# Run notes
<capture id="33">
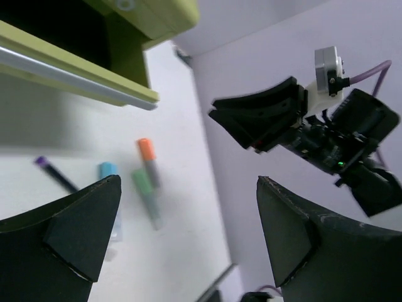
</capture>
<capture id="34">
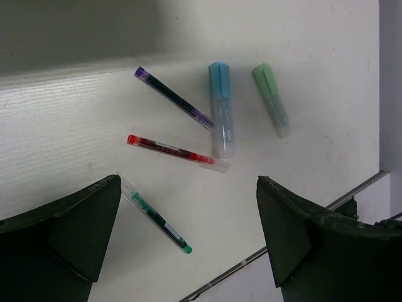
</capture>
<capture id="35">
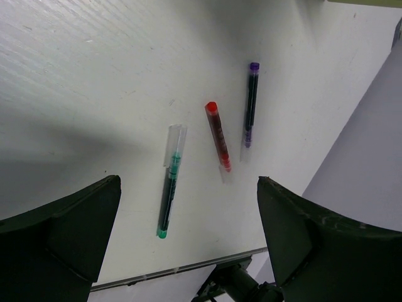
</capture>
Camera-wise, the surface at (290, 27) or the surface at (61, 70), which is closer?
surface at (61, 70)
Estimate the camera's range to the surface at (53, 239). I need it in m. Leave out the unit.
0.082
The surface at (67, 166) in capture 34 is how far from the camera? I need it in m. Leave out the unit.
0.231
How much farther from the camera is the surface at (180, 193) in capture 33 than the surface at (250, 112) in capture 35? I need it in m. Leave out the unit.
0.281
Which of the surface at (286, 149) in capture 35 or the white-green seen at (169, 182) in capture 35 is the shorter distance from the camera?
white-green seen at (169, 182) in capture 35
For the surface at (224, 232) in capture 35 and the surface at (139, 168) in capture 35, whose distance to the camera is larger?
surface at (224, 232) in capture 35
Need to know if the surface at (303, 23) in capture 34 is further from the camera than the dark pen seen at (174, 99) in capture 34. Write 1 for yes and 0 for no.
1
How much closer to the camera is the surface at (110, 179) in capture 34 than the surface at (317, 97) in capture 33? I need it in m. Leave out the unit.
0.156
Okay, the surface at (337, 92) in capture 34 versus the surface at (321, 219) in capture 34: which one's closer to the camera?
surface at (321, 219) in capture 34
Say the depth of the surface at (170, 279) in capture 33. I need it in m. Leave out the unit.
0.459
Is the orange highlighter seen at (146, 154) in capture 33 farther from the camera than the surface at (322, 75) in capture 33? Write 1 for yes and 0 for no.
1
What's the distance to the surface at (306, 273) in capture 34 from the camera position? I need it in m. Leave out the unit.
0.082
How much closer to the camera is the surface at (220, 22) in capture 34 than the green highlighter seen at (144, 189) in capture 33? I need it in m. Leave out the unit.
0.131
